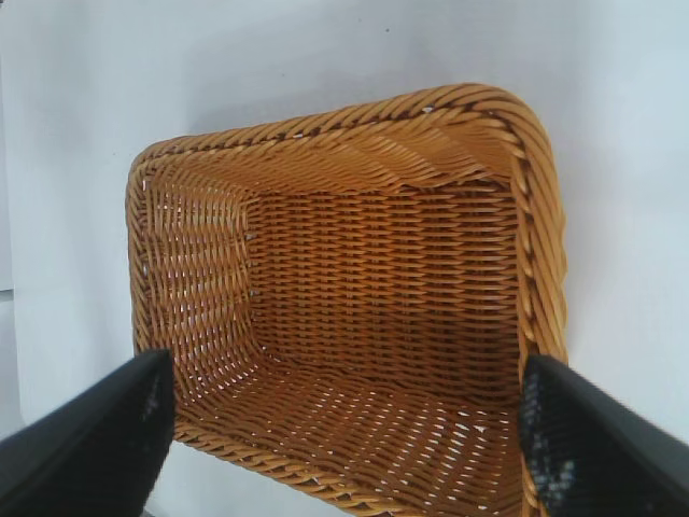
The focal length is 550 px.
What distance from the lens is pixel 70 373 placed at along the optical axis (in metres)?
0.591

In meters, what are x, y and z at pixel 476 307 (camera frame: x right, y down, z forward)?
(0.070, 0.033, 0.300)

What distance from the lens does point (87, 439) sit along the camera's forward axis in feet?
0.275

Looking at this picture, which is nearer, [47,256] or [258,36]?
[258,36]

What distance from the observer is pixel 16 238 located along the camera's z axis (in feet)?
2.141

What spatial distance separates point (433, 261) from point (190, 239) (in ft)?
0.579

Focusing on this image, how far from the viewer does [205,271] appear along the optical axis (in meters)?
0.397

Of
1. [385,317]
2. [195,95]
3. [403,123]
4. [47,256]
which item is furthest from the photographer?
[47,256]

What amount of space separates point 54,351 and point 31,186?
185 millimetres

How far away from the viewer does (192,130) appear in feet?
1.472

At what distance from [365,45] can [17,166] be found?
0.492 metres

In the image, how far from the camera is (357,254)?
348 mm

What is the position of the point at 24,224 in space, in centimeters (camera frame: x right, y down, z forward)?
(-37.0, -2.5, 63.7)

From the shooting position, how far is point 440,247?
31.3 cm

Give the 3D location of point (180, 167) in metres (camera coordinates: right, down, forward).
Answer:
(-0.108, -0.051, 0.358)

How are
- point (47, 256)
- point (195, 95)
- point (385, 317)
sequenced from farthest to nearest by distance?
point (47, 256) > point (195, 95) > point (385, 317)

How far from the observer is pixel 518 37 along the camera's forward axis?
28.5 cm

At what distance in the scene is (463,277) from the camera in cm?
30.4

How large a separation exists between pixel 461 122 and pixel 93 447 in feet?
0.564

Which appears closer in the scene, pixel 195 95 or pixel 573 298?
pixel 573 298

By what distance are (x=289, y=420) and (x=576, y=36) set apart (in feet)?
0.848

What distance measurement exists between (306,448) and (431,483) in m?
0.073
